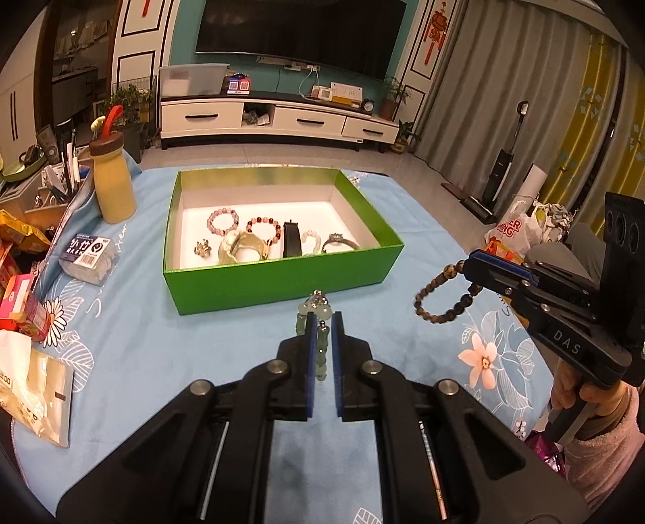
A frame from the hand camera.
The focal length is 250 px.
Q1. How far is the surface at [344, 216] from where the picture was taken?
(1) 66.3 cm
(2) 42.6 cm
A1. 2

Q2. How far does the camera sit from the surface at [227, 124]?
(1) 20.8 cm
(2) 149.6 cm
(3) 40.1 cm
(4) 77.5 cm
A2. 2

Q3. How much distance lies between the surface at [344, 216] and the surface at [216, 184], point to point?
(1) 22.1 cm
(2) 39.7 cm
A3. 1

